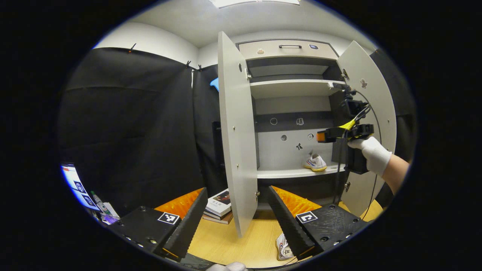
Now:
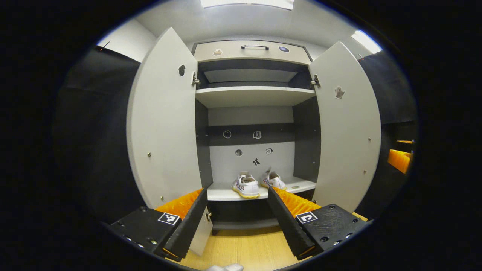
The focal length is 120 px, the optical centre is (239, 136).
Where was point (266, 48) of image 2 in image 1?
[299, 47]
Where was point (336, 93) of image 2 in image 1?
[361, 84]
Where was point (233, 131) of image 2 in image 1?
[278, 118]
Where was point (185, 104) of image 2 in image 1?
[244, 96]
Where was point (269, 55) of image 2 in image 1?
[303, 53]
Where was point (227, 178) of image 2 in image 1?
[274, 160]
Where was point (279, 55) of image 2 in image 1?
[311, 53]
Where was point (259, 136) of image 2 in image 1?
[301, 123]
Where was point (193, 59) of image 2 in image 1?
[243, 58]
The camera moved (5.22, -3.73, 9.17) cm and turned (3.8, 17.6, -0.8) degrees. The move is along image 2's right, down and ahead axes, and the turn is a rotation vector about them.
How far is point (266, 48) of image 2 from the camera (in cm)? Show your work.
Match in image 1: (299, 47)
Lens distortion: too large to triangulate
Depth ≈ 34.6 cm
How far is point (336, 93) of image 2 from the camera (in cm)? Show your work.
Match in image 1: (361, 84)
Lens distortion: too large to triangulate
Depth ≈ 25.9 cm
